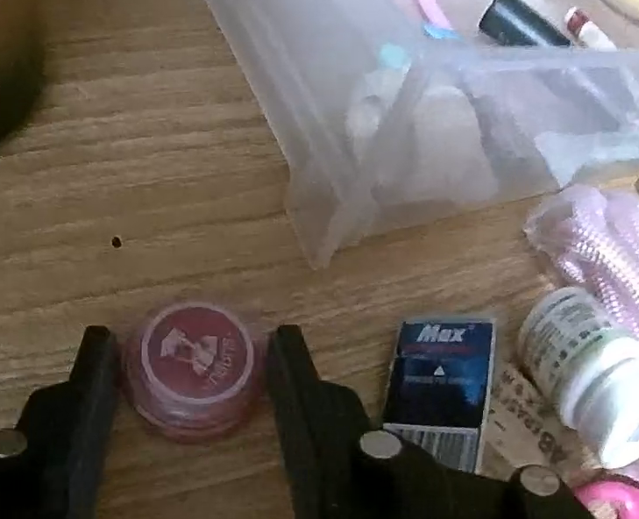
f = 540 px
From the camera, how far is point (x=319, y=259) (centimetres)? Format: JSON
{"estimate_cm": 15.5}

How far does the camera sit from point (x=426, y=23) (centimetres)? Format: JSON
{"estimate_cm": 24.6}

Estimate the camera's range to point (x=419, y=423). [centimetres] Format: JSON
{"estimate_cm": 12.8}

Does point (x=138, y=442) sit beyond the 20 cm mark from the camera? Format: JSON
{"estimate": false}

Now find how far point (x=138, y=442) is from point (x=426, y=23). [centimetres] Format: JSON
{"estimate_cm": 22.6}

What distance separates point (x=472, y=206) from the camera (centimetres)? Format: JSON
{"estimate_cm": 18.3}

